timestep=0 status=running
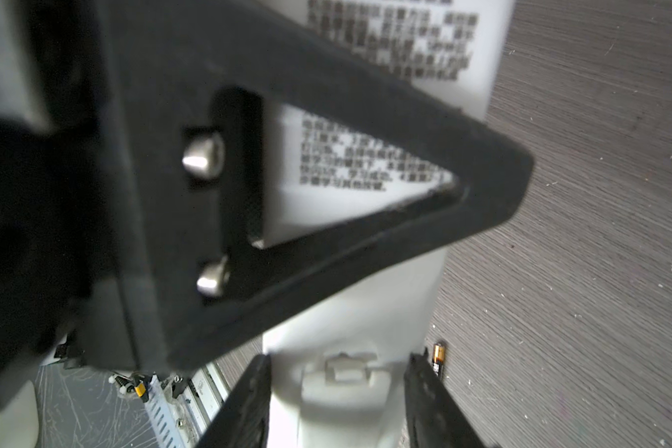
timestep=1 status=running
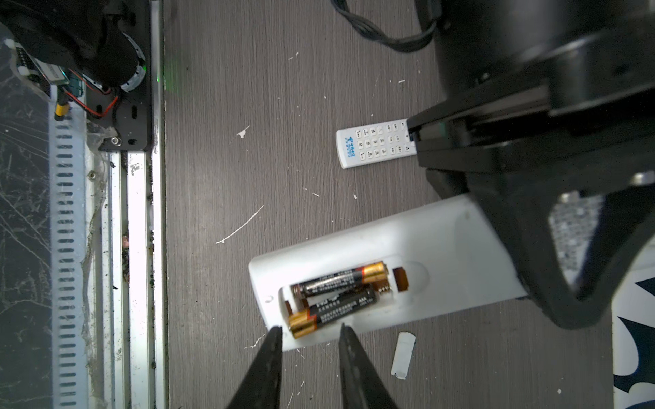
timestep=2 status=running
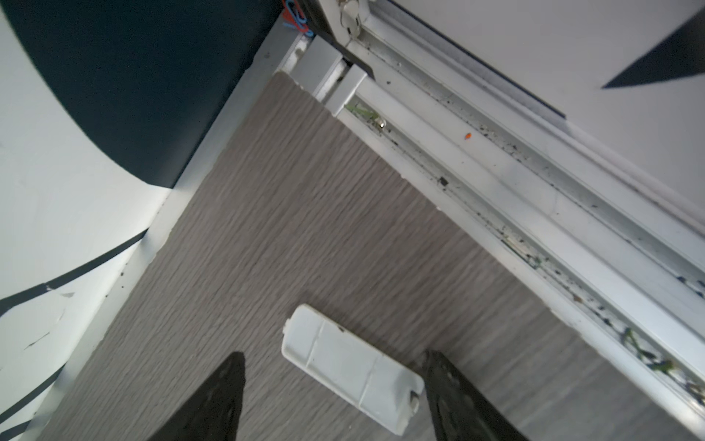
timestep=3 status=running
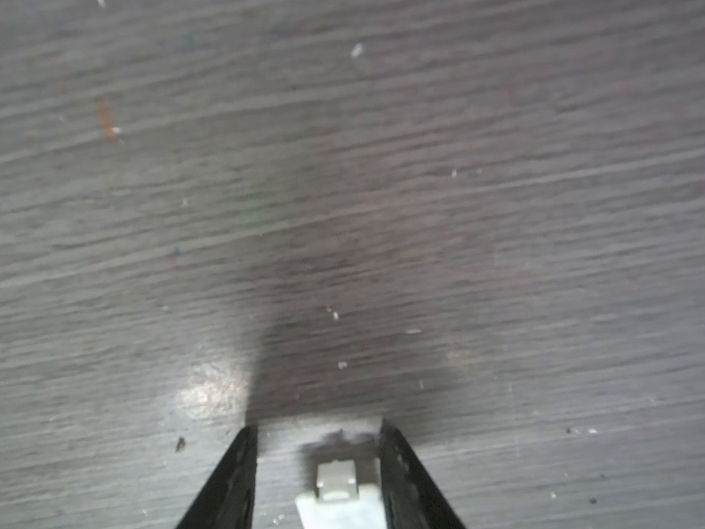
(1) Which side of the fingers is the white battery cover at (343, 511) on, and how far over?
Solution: Something like 0.8 centimetres right.
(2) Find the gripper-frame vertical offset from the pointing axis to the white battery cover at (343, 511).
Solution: A correction of 2.3 centimetres down.
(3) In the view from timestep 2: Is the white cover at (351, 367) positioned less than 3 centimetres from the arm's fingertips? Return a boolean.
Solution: True
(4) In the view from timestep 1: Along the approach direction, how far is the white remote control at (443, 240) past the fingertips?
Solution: 2.1 centimetres forward.
